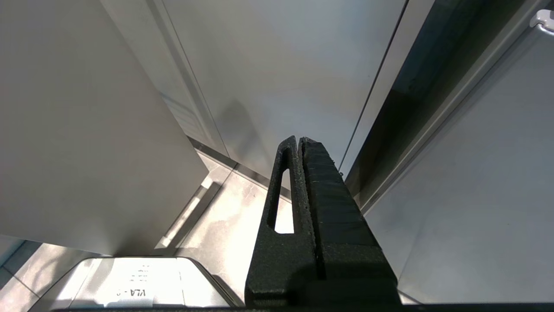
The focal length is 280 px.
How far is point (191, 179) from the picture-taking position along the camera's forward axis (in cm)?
82.6

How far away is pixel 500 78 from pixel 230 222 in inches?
30.30

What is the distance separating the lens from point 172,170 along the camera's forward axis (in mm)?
706

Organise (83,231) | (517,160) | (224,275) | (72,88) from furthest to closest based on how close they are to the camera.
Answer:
(224,275) > (83,231) > (72,88) > (517,160)

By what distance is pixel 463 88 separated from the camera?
0.260 metres

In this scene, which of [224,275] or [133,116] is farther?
[224,275]

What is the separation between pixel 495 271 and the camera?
38.3cm

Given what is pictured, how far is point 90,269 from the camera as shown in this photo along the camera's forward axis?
1.902 ft

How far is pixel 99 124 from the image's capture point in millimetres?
450

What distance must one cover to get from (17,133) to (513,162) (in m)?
0.554

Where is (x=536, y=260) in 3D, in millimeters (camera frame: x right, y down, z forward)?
(297, 118, 317)

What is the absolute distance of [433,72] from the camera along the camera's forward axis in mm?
313

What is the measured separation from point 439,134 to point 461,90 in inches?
2.54

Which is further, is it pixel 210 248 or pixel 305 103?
pixel 210 248

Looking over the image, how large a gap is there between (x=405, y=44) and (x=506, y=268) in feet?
1.057

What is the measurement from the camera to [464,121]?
0.898ft

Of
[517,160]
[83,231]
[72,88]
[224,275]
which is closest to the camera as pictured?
[517,160]

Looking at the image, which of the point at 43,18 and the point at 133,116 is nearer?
the point at 43,18

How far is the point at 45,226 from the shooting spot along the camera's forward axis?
458mm

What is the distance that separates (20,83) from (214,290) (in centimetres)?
47.1

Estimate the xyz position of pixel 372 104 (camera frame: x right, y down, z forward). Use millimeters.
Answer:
(125, -69, 365)

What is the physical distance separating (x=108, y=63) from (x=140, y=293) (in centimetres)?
43.0

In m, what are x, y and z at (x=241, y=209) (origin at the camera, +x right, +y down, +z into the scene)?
(-0.114, 0.166, 0.883)
